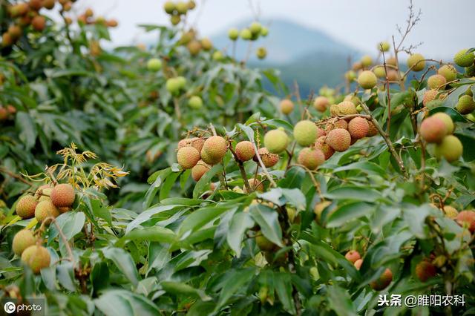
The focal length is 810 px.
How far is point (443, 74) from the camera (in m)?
1.163
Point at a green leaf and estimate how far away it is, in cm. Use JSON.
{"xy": [267, 222], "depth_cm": 89.9}
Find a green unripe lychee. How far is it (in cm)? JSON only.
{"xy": [449, 148], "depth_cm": 88.5}
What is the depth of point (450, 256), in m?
0.899
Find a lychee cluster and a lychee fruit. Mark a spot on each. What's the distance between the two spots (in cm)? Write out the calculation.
Lychee cluster: at (46, 202), depth ~ 104.4 cm
Lychee fruit: at (214, 150), depth ~ 102.9 cm
Offset across the image ~ 22.6 cm
Depth offset = 104.4 - 102.9 = 1.5 cm
Distance = sqrt(offset across the image**2 + depth offset**2) = sqrt(22.6**2 + 1.5**2) = 22.6 cm
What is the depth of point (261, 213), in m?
0.910
